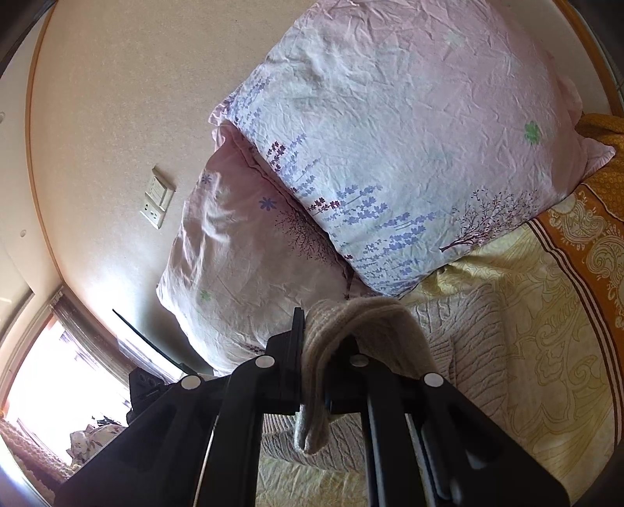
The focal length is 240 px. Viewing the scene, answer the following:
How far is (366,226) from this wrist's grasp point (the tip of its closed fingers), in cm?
17.7

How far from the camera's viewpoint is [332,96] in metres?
0.20

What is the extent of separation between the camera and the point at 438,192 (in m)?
0.21

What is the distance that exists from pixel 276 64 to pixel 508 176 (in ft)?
0.91

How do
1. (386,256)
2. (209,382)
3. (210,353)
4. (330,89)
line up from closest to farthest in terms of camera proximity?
(209,382), (330,89), (386,256), (210,353)

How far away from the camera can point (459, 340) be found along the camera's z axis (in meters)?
0.19

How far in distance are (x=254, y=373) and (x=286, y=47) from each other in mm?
298

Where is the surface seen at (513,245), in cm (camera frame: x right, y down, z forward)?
(21.6, -0.6, 18.7)

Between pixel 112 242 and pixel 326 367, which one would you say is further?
pixel 112 242

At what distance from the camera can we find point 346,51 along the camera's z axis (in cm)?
16.3

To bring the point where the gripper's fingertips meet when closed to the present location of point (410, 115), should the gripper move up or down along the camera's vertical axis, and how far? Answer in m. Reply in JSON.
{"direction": "up", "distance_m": 0.153}

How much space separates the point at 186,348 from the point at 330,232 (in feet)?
3.01

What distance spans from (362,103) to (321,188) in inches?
4.58

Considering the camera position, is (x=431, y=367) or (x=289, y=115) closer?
(x=431, y=367)

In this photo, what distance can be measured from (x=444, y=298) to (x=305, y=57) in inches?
12.09

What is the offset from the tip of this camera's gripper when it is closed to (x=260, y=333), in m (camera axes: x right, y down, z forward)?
(-0.088, 0.106, 0.265)

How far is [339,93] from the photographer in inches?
7.73

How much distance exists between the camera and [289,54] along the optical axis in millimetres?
200

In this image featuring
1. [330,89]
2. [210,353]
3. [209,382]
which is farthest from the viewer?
[210,353]

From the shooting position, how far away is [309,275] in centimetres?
34.8

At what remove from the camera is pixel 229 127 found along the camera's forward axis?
1.034 ft

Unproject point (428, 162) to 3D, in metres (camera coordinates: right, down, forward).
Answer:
(0.109, -0.081, 0.191)

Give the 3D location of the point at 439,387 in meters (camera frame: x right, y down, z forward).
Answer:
(0.042, 0.045, 0.061)

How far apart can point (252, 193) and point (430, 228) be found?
240mm

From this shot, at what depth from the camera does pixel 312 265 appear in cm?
34.6

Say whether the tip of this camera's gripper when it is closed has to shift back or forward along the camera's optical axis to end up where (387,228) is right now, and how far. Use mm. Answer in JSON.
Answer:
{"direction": "forward", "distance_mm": 139}

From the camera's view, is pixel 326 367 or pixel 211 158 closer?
pixel 326 367
